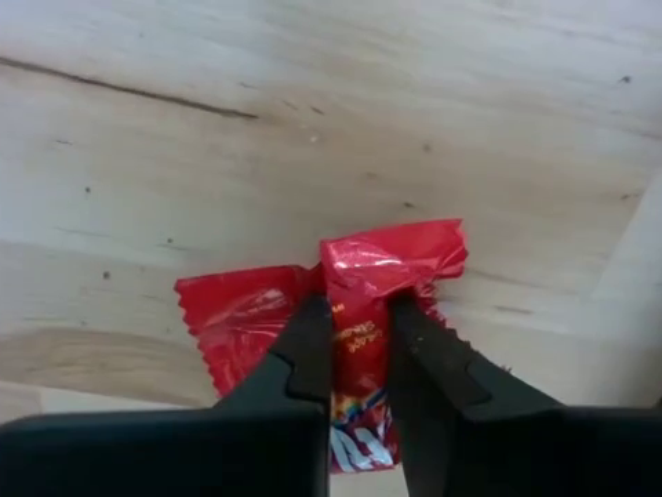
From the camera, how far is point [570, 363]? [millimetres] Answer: 102 mm from the camera.
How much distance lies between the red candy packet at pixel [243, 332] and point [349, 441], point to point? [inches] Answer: 1.2 in or so.
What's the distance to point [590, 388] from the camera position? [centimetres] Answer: 10.6 cm, roughly.
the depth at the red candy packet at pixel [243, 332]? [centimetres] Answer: Looks like 8.6 cm.
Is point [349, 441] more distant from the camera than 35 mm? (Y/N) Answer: Y
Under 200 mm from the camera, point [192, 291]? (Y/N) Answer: Y
